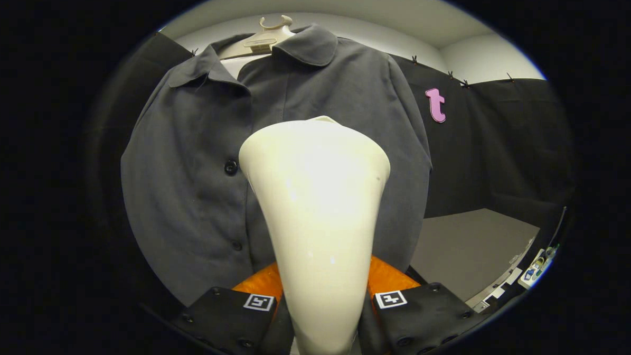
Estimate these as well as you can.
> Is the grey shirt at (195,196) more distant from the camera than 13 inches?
nope
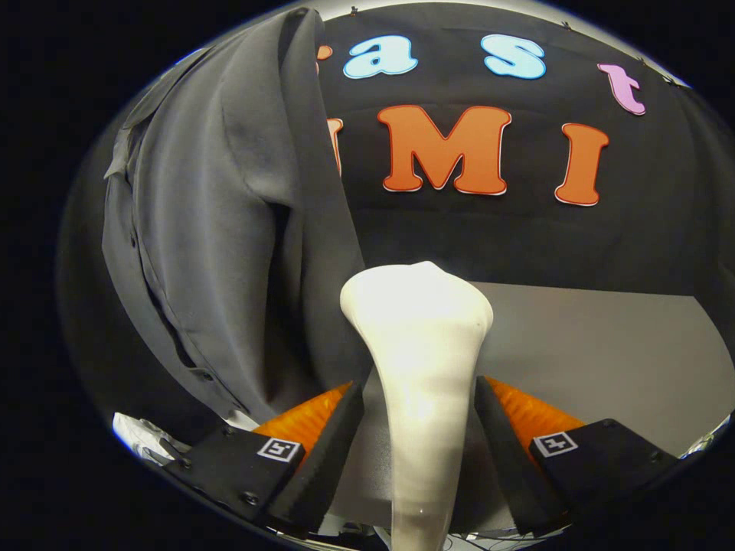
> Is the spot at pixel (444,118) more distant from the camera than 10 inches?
yep
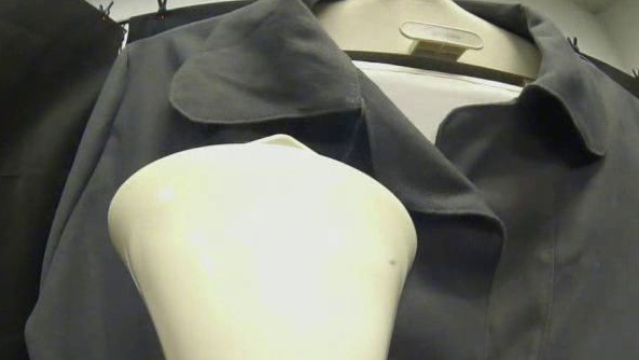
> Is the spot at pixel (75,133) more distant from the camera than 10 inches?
yep
